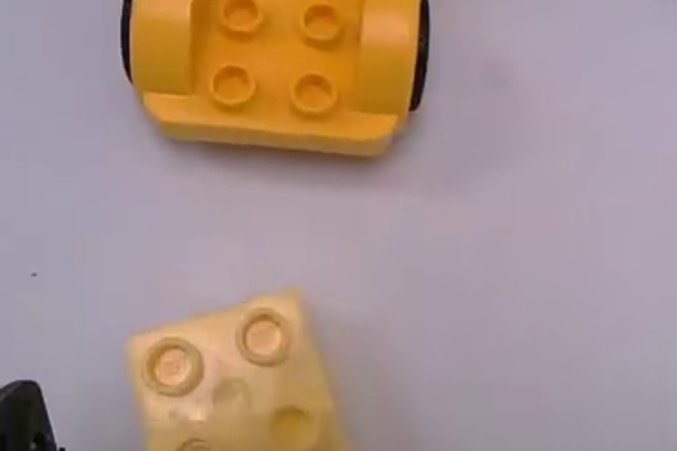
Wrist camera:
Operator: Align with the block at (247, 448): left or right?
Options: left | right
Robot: left
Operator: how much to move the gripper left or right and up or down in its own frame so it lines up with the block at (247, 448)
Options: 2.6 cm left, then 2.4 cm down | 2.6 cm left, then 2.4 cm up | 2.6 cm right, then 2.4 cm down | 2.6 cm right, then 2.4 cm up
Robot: 2.6 cm left, then 2.4 cm down
